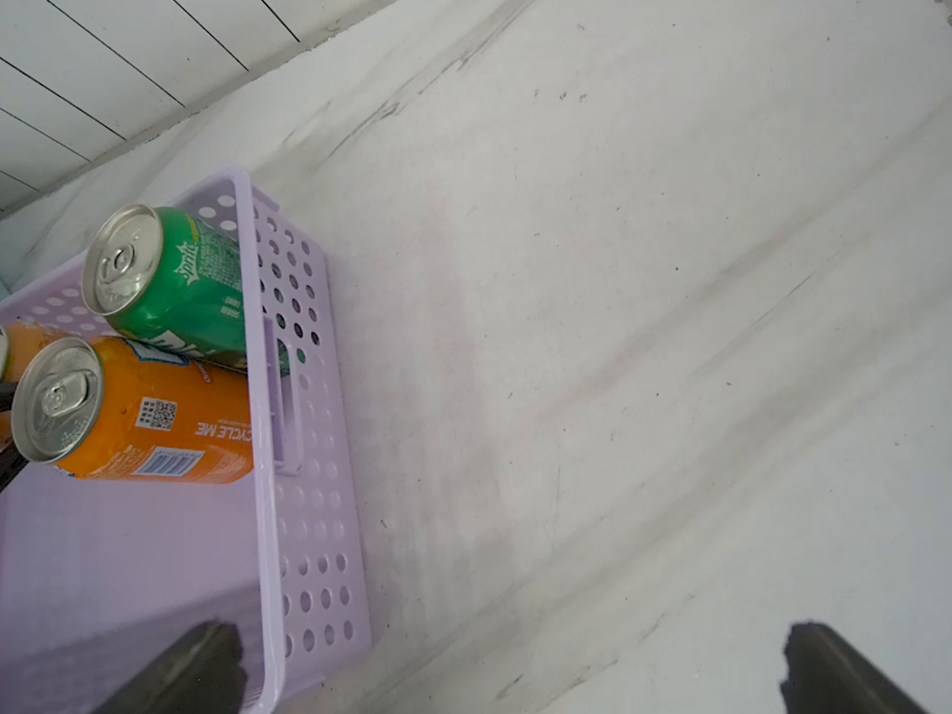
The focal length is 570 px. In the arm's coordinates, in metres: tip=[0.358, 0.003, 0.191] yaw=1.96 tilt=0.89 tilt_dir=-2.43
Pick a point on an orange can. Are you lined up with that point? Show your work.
Orange can: at (122, 410)
Spot straight below the gripper: (661, 599)
Error right in the image ≈ -0.235 m
Error up in the image ≈ 0.075 m
Image right, in the arm's axes = (cos(yaw), sin(yaw)) = (cos(1.96), sin(1.96)) = (-0.379, 0.925)
Image up, in the arm's axes = (-sin(yaw), cos(yaw)) = (-0.925, -0.379)
Move = error right × image right + error up × image up = -0.235 × (-0.379, 0.925) + 0.075 × (-0.925, -0.379) = (0.020, -0.246) m
Target = tip + move = (0.358, 0.003) + (0.020, -0.246) = (0.378, -0.243) m
Length of the move = √(0.020² + (-0.246)²) = 0.247 m
Lined up (within 0.02 m)? 0.247 ≥ 0.02, so no
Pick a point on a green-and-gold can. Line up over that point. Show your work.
Green-and-gold can: at (160, 274)
Spot straight below the gripper: (661, 599)
Error right in the image ≈ -0.206 m
Error up in the image ≈ 0.130 m
Image right, in the arm's axes = (cos(yaw), sin(yaw)) = (cos(1.96), sin(1.96)) = (-0.379, 0.925)
Image up, in the arm's axes = (-sin(yaw), cos(yaw)) = (-0.925, -0.379)
Move = error right × image right + error up × image up = -0.206 × (-0.379, 0.925) + 0.130 × (-0.925, -0.379) = (-0.042, -0.240) m
Target = tip + move = (0.358, 0.003) + (-0.042, -0.240) = (0.316, -0.237) m
Length of the move = √((-0.042)² + (-0.240)²) = 0.244 m
Lined up before the move (within 0.02 m)? 0.244 ≥ 0.02, so no
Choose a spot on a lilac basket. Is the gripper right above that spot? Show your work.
Lilac basket: at (82, 574)
Spot straight below the gripper: (661, 599)
Error right in the image ≈ -0.386 m
Error up in the image ≈ 0.002 m
Image right, in the arm's axes = (cos(yaw), sin(yaw)) = (cos(1.96), sin(1.96)) = (-0.379, 0.925)
Image up, in the arm's axes = (-sin(yaw), cos(yaw)) = (-0.925, -0.379)
Move = error right × image right + error up × image up = -0.386 × (-0.379, 0.925) + 0.002 × (-0.925, -0.379) = (0.144, -0.358) m
Target = tip + move = (0.358, 0.003) + (0.144, -0.358) = (0.502, -0.355) m
Length of the move = √(0.144² + (-0.358)²) = 0.386 m
Lined up (within 0.02 m)? 0.386 ≥ 0.02, so no
